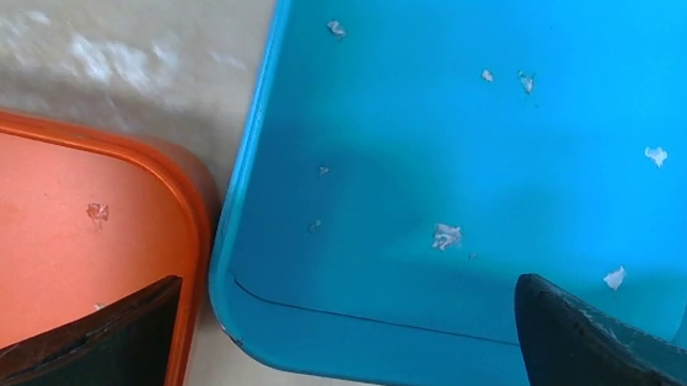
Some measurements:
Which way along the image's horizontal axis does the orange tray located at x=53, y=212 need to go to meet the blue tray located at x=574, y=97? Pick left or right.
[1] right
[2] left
[1] right
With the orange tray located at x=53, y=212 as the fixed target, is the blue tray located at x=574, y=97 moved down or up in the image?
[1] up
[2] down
[2] down
